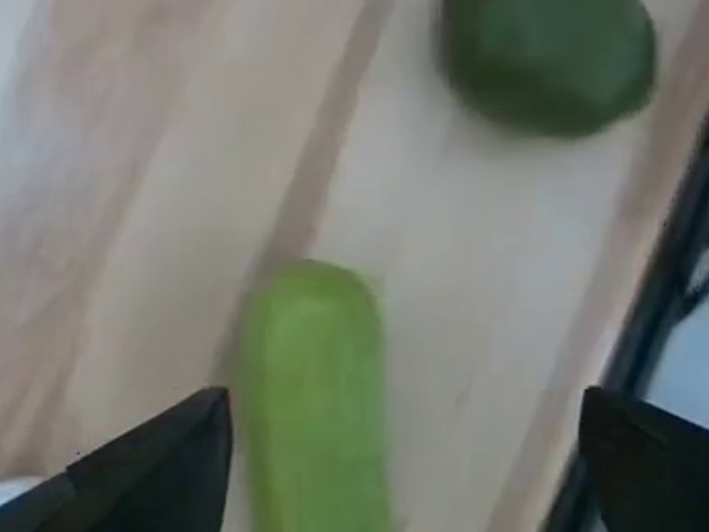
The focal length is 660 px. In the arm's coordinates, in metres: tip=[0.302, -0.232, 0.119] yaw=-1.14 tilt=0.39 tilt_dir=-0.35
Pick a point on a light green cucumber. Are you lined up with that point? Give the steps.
Light green cucumber: at (316, 445)
Spot straight below the gripper: (300, 352)
Offset right in the picture ≈ 0.004 m
Offset up in the picture ≈ -0.027 m
Picture right, in the arm's axes = (cos(yaw), sin(yaw)) = (cos(-1.14), sin(-1.14)) = (0.418, -0.909)
Picture up, in the arm's axes = (-sin(yaw), cos(yaw)) = (0.909, 0.418)
Move = offset right · picture right + offset up · picture up = 0.004 · (0.418, -0.909) + (-0.027) · (0.909, 0.418) = (-0.023, -0.015) m
New position = tip + move = (0.302, -0.232) + (-0.023, -0.015) = (0.279, -0.247) m
Length of the move = √((-0.023)² + (-0.015)²) = 0.027 m
Lined up (within 0.02 m)? 0.027 ≥ 0.02, so no
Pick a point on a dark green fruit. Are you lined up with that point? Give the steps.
Dark green fruit: at (549, 35)
Spot straight below the gripper: (300, 352)
Offset right in the picture ≈ 0.073 m
Offset up in the picture ≈ 0.093 m
Picture right, in the arm's axes = (cos(yaw), sin(yaw)) = (cos(-1.14), sin(-1.14)) = (0.418, -0.909)
Picture up, in the arm's axes = (-sin(yaw), cos(yaw)) = (0.909, 0.418)
Move = offset right · picture right + offset up · picture up = 0.073 · (0.418, -0.909) + 0.093 · (0.909, 0.418) = (0.115, -0.027) m
New position = tip + move = (0.302, -0.232) + (0.115, -0.027) = (0.417, -0.259) m
Length of the move = √(0.115² + (-0.027)²) = 0.118 m
Lined up (within 0.02 m)? 0.118 ≥ 0.02, so no
